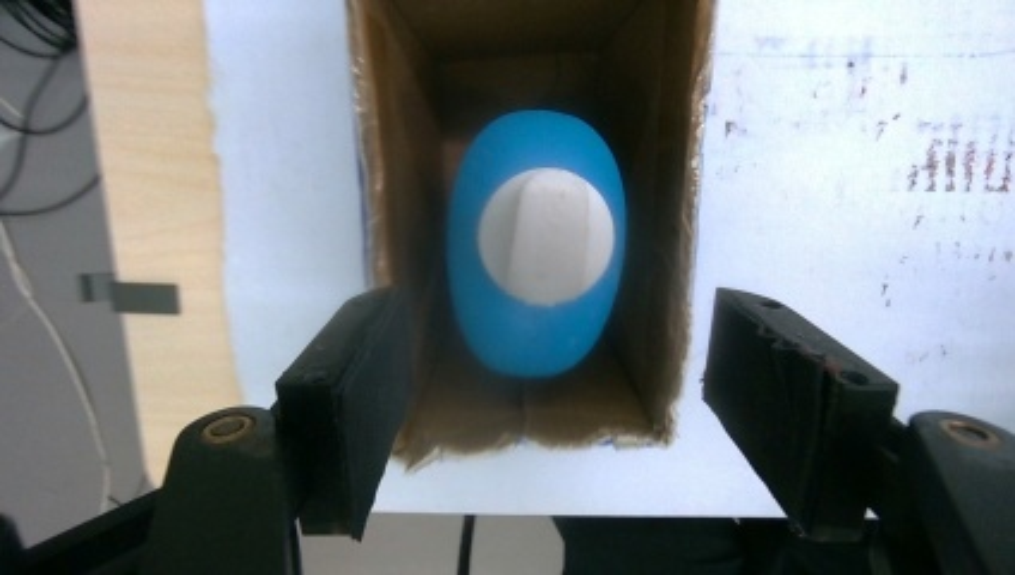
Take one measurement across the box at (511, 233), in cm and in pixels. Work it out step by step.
True size ~ 9.7 cm
Edges: (367, 233), (693, 233)
Size in pixels = 693 - 367 = 326 px
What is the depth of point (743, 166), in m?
0.31
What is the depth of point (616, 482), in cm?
35.0
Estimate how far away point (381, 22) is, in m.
0.17
